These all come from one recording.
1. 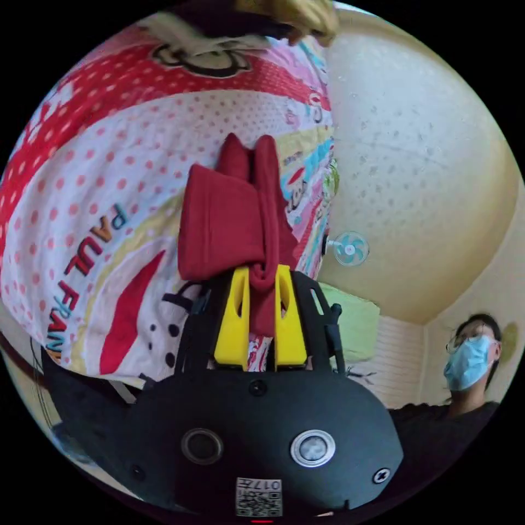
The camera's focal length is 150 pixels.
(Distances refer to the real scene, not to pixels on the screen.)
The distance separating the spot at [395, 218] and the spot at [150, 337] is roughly 1639 mm.
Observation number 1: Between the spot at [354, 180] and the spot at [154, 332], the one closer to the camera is the spot at [154, 332].
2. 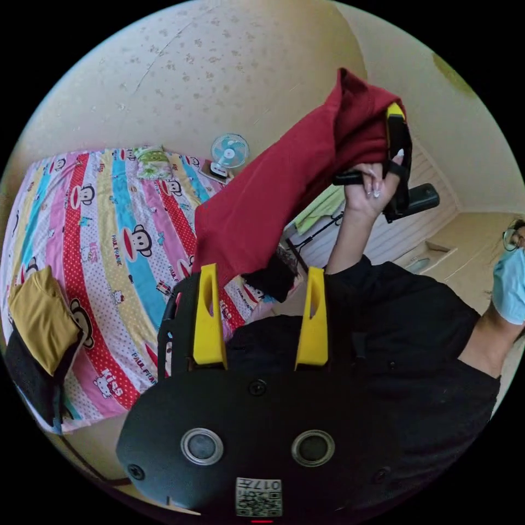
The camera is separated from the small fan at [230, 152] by 1072 mm.
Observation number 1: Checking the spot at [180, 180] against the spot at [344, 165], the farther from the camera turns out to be the spot at [344, 165].
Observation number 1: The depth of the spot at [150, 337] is 127 mm.
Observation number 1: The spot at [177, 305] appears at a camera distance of 161 mm.
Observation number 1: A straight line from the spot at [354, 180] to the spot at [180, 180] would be 1350 mm long.
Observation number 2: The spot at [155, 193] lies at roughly 745 mm from the camera.
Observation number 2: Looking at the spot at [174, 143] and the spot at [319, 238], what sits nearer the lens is the spot at [174, 143].
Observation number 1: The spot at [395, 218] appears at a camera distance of 1033 mm.
